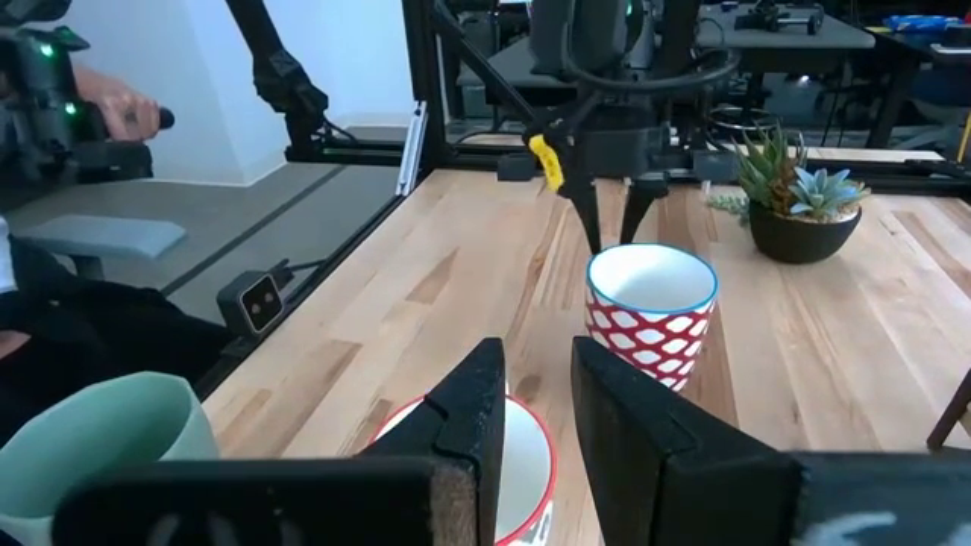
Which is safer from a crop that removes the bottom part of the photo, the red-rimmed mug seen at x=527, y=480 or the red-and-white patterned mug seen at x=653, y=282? the red-and-white patterned mug
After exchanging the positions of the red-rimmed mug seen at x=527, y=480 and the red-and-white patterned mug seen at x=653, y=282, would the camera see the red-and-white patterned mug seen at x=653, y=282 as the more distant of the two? no
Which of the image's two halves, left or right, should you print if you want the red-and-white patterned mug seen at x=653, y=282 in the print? right
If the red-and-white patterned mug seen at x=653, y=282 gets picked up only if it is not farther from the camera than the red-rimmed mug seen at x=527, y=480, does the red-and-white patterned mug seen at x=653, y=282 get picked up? no
